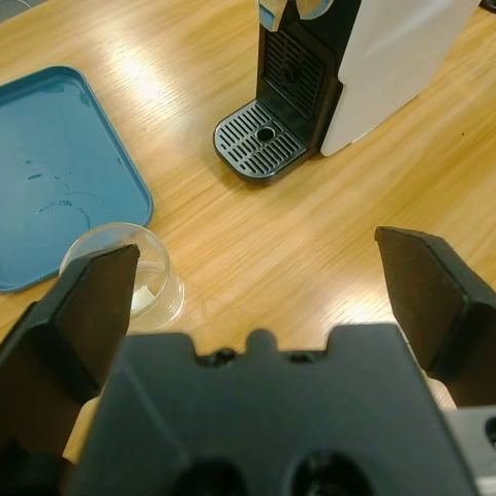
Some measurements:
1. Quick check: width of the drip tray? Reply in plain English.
To grasp the drip tray, the gripper must open about 81 millimetres.
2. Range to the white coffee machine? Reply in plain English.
The photo places the white coffee machine at a depth of 223 millimetres.
